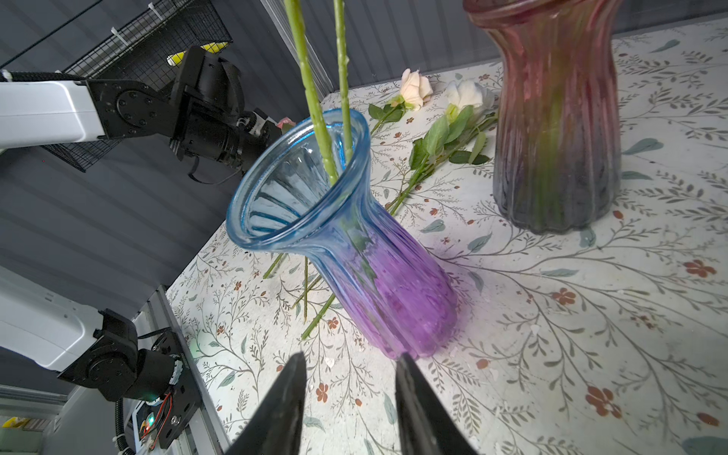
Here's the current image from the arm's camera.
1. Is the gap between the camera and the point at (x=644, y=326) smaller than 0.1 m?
nope
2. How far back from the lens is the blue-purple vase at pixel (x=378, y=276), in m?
0.183
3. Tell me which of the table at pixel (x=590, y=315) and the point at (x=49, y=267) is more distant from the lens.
point at (x=49, y=267)
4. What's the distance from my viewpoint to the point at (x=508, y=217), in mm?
279
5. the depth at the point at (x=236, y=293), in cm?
48.2
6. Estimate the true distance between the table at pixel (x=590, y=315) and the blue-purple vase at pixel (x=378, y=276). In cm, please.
19.2
